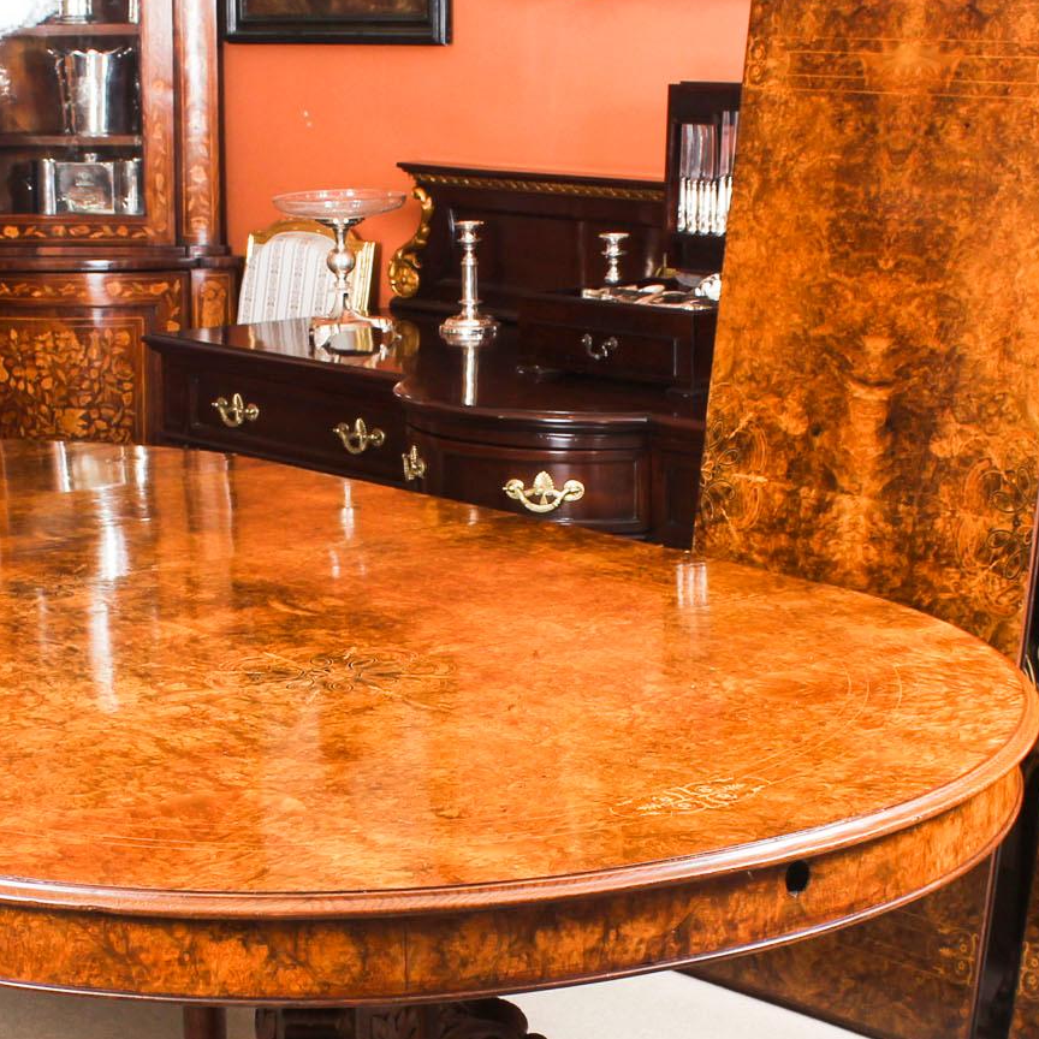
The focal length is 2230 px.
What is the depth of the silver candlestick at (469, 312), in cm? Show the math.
Opposite edges: (483, 221), (465, 349)
Actual size: about 29.1 cm
Apparent size = sqrt((483 - 465)^2 + (349 - 221)^2) = 129 px
Depth = focal length * actual size / apparent size = 2230 * 29.1 / 129 = 503.0 cm
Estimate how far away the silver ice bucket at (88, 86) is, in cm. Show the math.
Opposite edges: (93, 48), (93, 137)
Actual size: about 24.4 cm
Apparent size = 137 - 48 = 89 px
Depth = focal length * actual size / apparent size = 2230 * 24.4 / 89 = 611.4 cm
